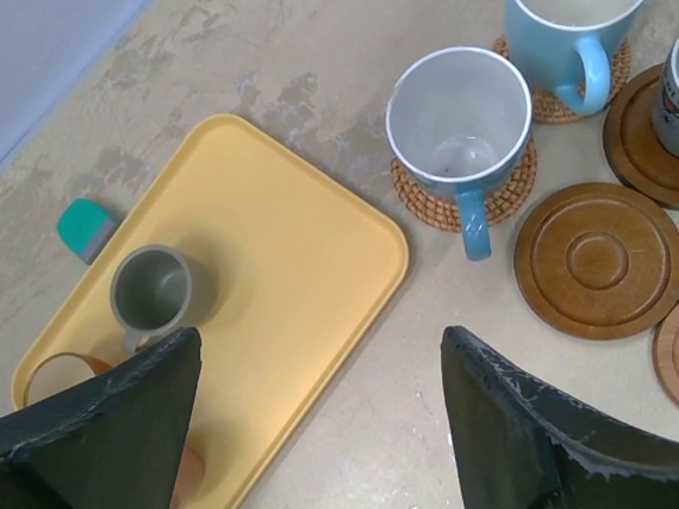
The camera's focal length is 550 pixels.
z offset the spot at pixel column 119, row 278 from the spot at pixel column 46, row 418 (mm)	322
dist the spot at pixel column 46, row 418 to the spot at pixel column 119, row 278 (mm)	343
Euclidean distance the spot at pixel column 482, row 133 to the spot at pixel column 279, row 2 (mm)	228
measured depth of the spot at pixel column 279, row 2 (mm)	481
